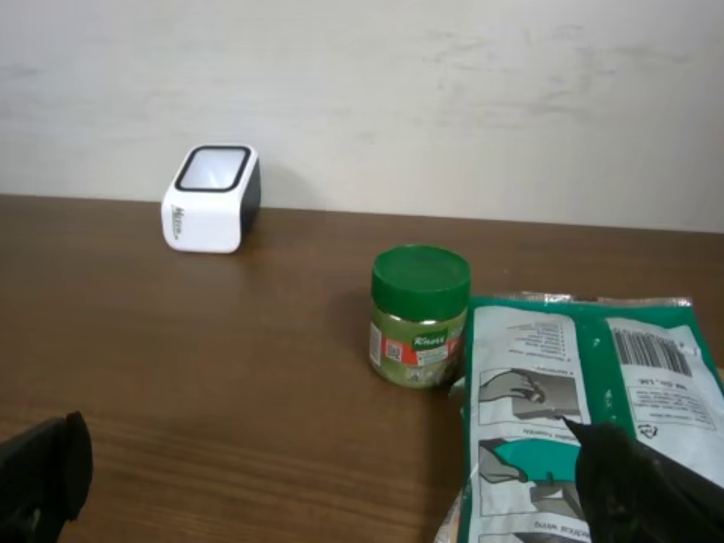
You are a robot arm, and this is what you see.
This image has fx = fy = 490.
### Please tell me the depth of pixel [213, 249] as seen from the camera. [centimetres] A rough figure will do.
approx. 52 cm

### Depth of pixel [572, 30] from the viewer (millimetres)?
approx. 510 mm

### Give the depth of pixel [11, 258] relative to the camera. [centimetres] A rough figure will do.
approx. 52 cm

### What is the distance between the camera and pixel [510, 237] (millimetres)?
approx. 577 mm

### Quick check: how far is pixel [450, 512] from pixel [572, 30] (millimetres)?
approx. 477 mm

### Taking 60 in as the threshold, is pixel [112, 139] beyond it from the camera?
no

